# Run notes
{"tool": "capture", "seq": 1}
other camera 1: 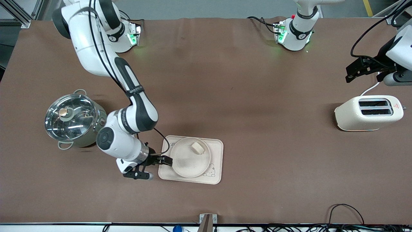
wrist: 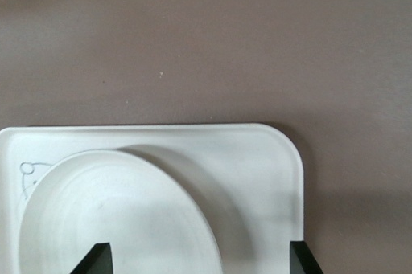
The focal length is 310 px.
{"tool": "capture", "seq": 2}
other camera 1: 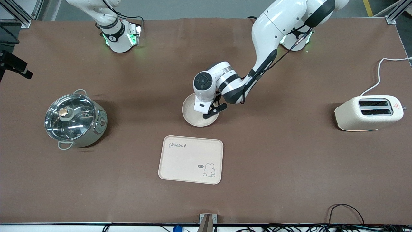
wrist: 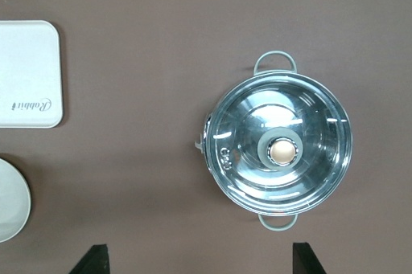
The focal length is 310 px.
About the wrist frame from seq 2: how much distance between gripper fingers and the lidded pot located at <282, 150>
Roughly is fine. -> Roughly 32 centimetres.
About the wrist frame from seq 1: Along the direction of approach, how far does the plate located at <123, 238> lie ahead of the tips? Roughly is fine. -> Roughly 10 centimetres.
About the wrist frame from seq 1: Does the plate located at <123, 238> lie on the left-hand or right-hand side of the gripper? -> Left.
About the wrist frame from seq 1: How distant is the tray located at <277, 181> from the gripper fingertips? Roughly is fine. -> Roughly 8 centimetres.
